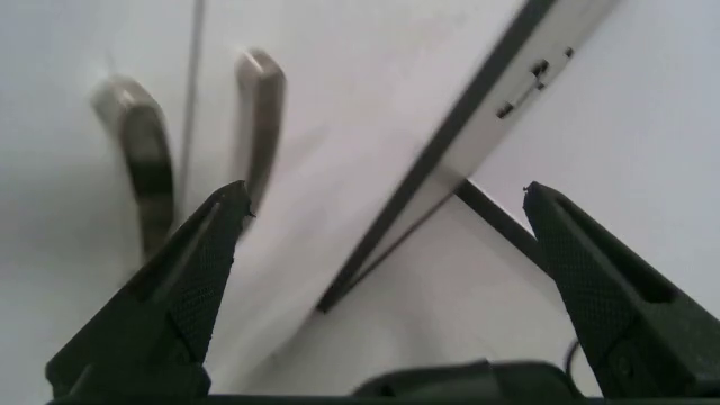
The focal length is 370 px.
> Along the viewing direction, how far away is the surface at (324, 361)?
28.4 inches
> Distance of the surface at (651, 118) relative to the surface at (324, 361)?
33.5 inches
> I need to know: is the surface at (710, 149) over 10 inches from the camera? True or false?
true
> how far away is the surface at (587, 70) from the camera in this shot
31.0 inches
